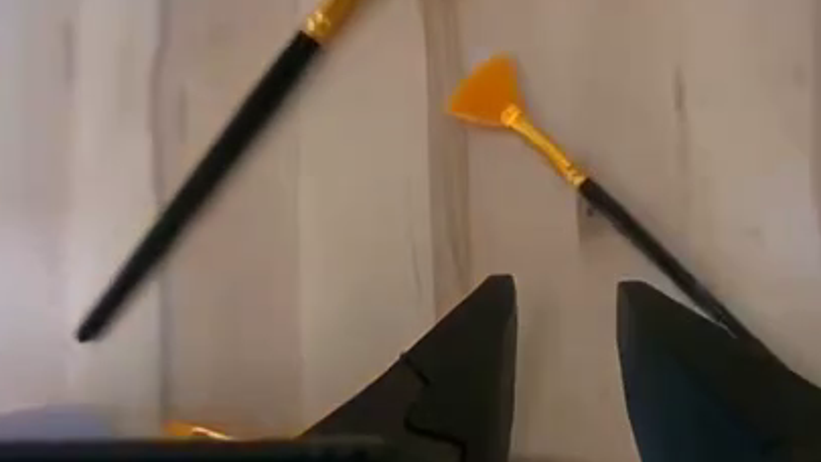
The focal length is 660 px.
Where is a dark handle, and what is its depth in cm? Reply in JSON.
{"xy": [268, 94], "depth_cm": 21.2}
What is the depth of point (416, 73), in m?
0.207
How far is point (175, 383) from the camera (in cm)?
20.9
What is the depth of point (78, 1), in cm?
24.1
